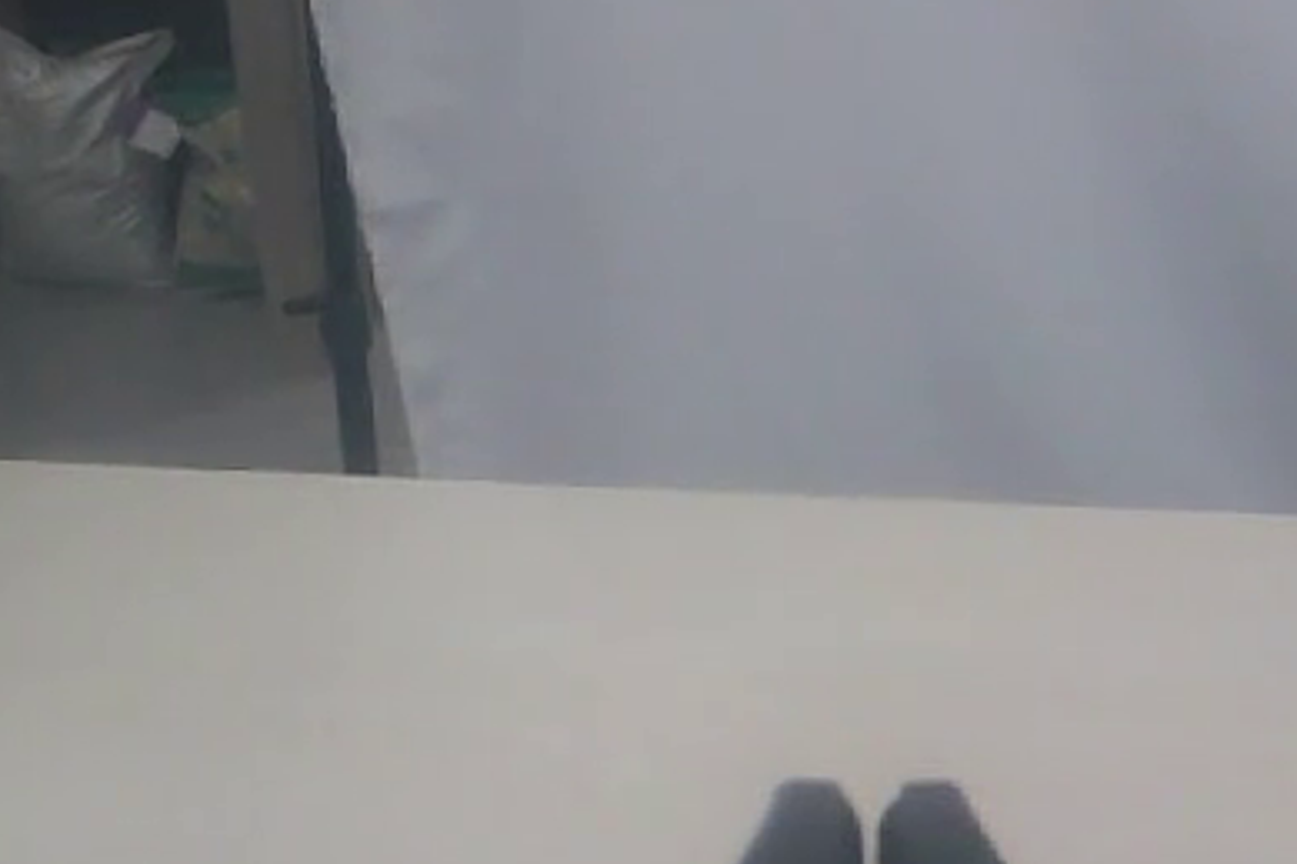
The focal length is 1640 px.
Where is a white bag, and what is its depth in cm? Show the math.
Location: (78, 198)
Edges: (56, 281), (59, 58)
Size in the image = √((59 − 56)² + (281 − 58)²) = 223 px
Actual size ≈ 41.6 cm
Distance = focal length × actual size ÷ size in the image = 1640 × 41.6 ÷ 223 = 305.9 cm
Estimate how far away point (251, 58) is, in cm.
257.6
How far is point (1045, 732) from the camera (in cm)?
56.4
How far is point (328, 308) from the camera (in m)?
1.037
